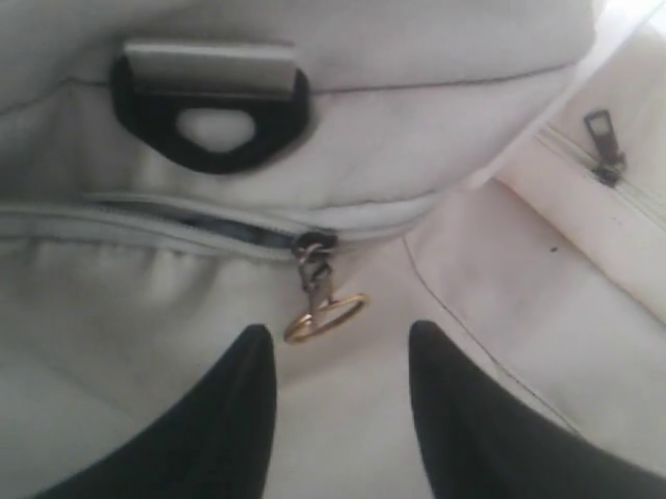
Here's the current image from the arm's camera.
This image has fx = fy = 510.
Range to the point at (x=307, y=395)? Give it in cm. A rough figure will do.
It's about 22 centimetres away.

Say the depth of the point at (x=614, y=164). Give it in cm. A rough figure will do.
I'd estimate 25 centimetres.

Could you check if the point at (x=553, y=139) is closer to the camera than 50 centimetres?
yes

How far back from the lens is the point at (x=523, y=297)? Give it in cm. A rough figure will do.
It's about 25 centimetres away.

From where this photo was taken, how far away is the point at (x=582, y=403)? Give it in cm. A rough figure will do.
Roughly 24 centimetres.

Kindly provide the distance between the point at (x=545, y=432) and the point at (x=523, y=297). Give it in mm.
It's about 190 millimetres.

